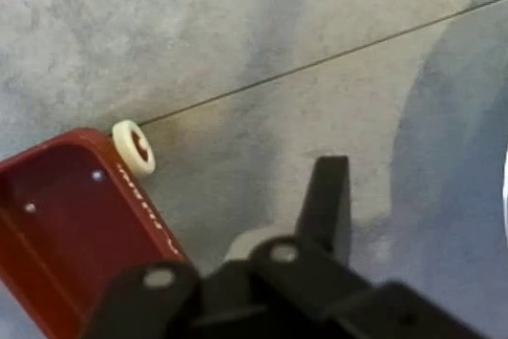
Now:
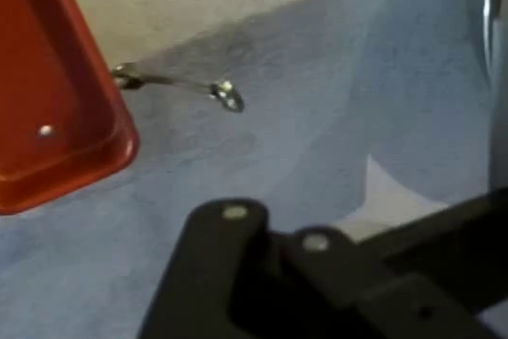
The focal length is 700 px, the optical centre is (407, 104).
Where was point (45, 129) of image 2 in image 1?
hidden
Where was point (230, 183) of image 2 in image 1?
out of view
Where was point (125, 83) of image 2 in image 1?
hidden
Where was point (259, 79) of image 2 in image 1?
[370, 255]
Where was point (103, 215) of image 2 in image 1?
out of view
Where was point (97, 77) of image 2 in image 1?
hidden
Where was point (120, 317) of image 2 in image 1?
out of view
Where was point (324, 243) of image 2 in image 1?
on the gripper
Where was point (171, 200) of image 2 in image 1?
out of view
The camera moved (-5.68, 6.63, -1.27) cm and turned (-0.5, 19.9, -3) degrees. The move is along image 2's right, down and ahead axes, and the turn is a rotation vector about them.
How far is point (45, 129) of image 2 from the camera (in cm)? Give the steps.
In image 1: hidden, so can't triangulate
Depth ≈ 21.9 cm
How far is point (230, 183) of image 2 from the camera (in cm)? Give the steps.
In image 1: out of view, so can't triangulate
Depth ≈ 28.7 cm
